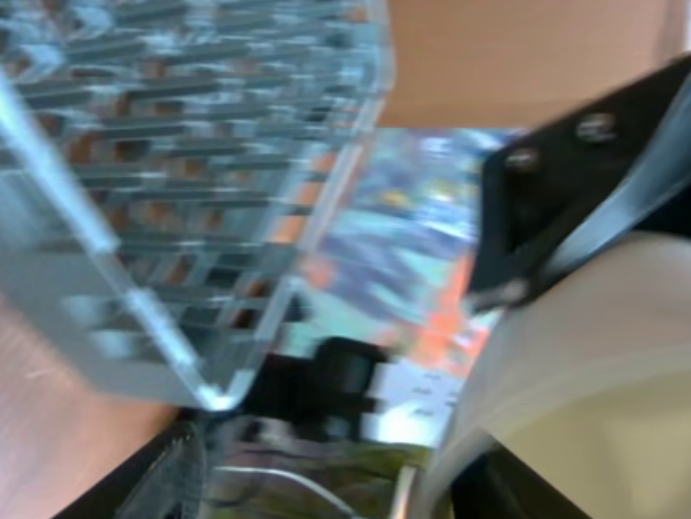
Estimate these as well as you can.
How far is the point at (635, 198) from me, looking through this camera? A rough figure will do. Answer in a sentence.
I'd estimate 111 mm.

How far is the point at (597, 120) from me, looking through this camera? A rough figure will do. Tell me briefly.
Close to 135 mm.

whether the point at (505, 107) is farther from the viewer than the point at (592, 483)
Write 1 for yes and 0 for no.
1

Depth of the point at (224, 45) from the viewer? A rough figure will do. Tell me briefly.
About 436 mm from the camera.

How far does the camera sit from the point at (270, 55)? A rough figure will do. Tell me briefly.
Somewhere near 480 mm.

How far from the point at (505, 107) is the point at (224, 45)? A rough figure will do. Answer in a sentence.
I get 497 mm.

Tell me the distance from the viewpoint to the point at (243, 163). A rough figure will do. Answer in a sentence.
Its depth is about 469 mm.

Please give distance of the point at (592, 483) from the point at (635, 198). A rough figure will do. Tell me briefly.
About 58 mm.

